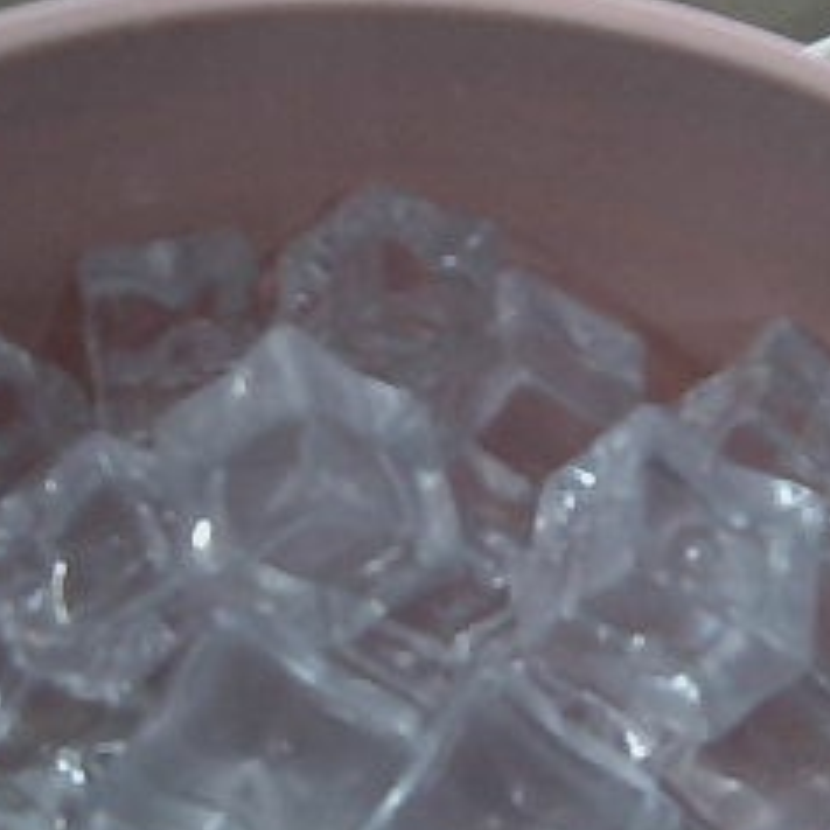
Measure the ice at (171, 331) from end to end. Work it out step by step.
Real size ~ 1.8 cm
Edge pixels: (84, 347), (257, 316)
Apparent size = sqrt((257 - 84)**2 + (347 - 316)**2) = 176 px
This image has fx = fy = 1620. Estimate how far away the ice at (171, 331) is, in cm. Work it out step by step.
Depth = focal length * real size / apparent size = 1620 * 1.8 / 176 = 16.6 cm
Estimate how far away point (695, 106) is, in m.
0.142
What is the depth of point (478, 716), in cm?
16.1
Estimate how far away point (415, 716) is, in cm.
16.2
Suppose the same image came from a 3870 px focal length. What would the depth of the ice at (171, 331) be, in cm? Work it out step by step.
Depth = focal length * real size / apparent size = 3870 * 1.8 / 176 = 39.6 cm
